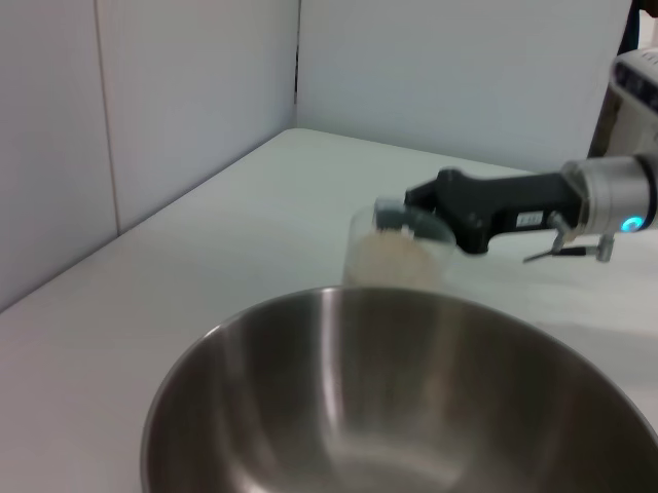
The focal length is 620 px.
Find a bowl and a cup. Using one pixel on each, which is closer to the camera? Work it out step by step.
Bowl: pixel (410, 411), depth: about 36.8 cm
Cup: pixel (396, 258), depth: about 42.4 cm
Depths: 36.8 < 42.4
Answer: bowl
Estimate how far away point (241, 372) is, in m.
0.321
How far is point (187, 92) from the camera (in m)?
0.628
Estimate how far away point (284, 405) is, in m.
0.344
